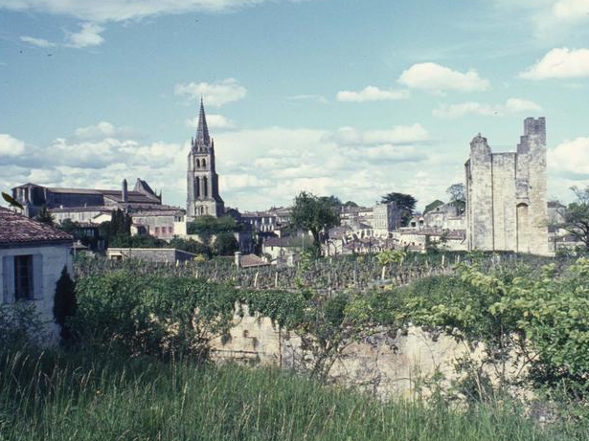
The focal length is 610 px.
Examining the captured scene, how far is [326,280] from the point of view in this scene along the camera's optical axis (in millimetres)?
31537

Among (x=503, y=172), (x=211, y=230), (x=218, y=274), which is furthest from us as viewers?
(x=211, y=230)

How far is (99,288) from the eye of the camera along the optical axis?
20604mm

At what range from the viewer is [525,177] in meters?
44.8

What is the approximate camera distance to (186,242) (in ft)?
221

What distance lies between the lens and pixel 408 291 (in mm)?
19635

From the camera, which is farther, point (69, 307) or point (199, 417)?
point (69, 307)

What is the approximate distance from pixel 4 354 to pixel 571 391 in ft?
21.6

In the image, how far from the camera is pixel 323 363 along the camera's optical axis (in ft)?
33.7

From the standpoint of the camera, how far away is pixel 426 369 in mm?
13821

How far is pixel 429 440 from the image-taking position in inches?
176

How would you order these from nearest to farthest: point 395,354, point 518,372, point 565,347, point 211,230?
1. point 565,347
2. point 518,372
3. point 395,354
4. point 211,230

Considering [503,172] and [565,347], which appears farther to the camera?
[503,172]

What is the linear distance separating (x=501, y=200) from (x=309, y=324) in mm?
35019

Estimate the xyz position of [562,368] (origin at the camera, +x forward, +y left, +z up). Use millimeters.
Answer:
(7686, -3420, -1894)

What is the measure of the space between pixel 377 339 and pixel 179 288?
7.17 m

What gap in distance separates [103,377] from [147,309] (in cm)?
809

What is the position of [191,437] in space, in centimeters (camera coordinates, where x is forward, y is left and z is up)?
(454, 77, -162)

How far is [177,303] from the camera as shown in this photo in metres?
18.2

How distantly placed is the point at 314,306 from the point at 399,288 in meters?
12.4

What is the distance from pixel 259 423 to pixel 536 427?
2.19 meters

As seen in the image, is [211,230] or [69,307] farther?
[211,230]

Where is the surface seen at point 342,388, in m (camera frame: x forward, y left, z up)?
(6.30, -0.50, -1.75)
